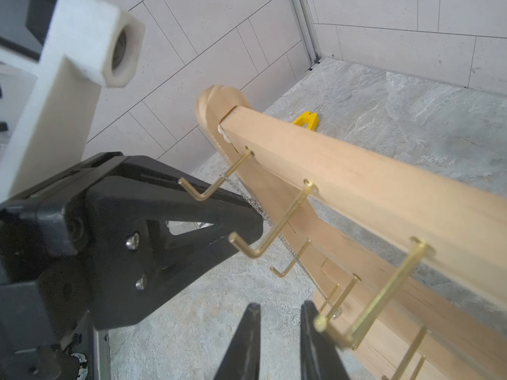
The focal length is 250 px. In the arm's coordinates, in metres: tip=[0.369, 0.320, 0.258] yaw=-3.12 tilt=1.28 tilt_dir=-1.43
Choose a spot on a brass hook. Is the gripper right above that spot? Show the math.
Brass hook: at (201, 196)
Spot straight below the gripper: below the picture
Offset right in the picture ≈ -0.032 m
Offset up in the picture ≈ 0.046 m
Picture right, in the arm's axes = (cos(yaw), sin(yaw)) = (cos(-3.12), sin(-3.12)) = (-1.000, -0.022)
Picture up, in the arm's axes = (-sin(yaw), cos(yaw)) = (0.022, -1.000)
Move = offset right * picture right + offset up * picture up = -0.032 * (-1.000, -0.022) + 0.046 * (0.022, -1.000) = (0.033, -0.045) m
Target = tip + move = (0.369, 0.320) + (0.033, -0.045) = (0.402, 0.275) m
Length of the move = sqrt(0.033^2 + (-0.045)^2) = 0.056 m
Lined up (within 0.02 m)? 0.056 >= 0.02, so no
